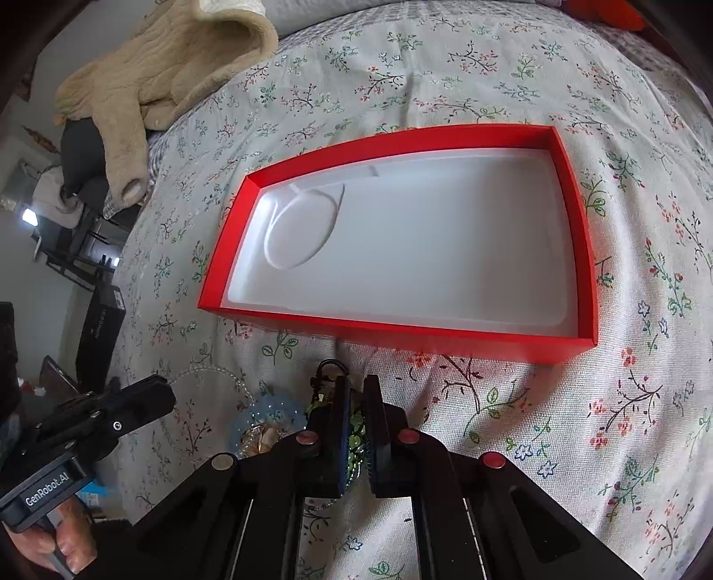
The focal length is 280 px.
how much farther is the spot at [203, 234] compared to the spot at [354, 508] 128 mm
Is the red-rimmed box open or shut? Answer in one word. Open
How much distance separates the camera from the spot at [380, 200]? 123 mm
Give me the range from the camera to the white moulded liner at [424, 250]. 106 mm
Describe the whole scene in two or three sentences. A red box with an empty white moulded interior rests on a pale cloth printed with small flowers and leafy sprigs. Black gripper jaws reach in from the bottom, close to a small cluster of beaded items. A beige quilted garment lies at the upper left, and a hand and another black device show at the lower left.
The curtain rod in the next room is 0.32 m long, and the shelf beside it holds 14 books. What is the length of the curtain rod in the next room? The curtain rod is 0.32 m long.
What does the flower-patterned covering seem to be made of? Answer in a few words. Woven fabric, perhaps cotton
